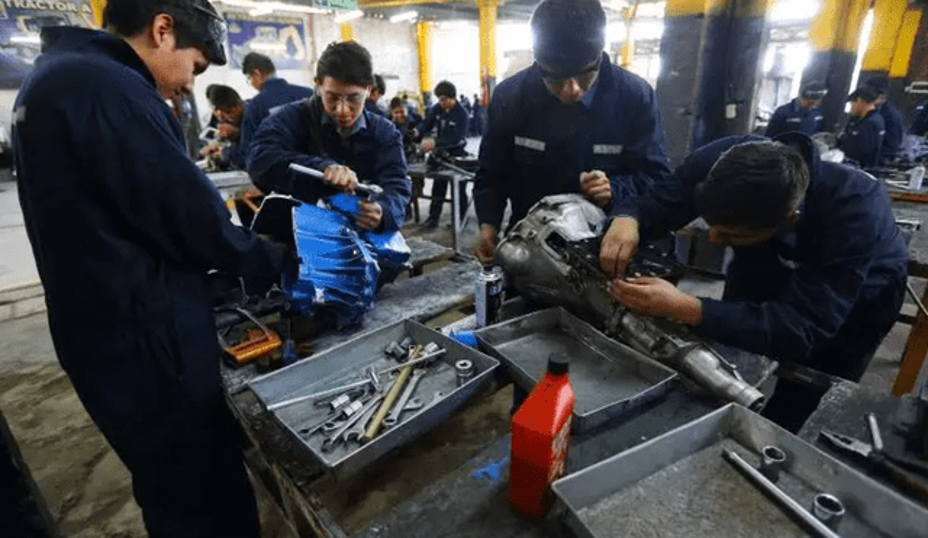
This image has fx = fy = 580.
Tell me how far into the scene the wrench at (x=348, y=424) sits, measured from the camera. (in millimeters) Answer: ~984 mm
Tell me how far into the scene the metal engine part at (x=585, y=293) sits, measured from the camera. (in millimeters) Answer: ~1268 mm
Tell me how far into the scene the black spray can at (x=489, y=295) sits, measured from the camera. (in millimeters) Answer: ~1299 mm
